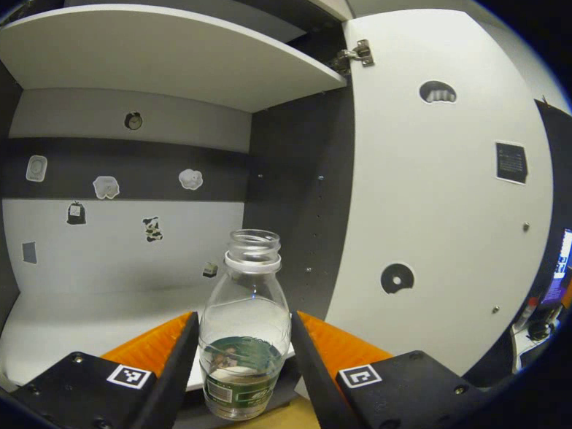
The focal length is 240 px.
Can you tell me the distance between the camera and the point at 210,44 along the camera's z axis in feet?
0.62

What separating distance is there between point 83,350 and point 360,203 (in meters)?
0.40

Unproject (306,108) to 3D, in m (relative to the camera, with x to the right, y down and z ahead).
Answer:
(0.040, -0.200, 0.353)

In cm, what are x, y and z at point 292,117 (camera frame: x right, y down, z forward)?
(1.7, -19.1, 37.7)

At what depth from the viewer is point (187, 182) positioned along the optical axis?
0.39 m

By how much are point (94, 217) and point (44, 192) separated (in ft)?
0.35

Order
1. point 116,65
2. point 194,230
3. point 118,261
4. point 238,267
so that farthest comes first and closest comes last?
point 194,230 > point 118,261 > point 116,65 > point 238,267

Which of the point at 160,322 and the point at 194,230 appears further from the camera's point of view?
the point at 194,230

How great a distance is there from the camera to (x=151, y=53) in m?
0.19

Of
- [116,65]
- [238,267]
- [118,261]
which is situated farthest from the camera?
[118,261]

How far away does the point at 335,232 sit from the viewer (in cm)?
30.9

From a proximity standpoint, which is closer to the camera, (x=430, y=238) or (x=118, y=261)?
(x=430, y=238)

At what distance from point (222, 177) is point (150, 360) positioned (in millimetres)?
396

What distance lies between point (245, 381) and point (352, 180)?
0.27m

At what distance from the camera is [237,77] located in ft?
0.95

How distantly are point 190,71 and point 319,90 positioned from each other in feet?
0.66

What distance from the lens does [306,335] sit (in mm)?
116

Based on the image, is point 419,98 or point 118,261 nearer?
point 419,98

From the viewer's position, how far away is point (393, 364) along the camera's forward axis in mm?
71

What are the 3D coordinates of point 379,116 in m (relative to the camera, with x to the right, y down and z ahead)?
(0.120, -0.133, 0.246)

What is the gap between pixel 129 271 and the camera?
331 millimetres

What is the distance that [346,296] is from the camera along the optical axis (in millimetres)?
276

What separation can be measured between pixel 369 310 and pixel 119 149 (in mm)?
452
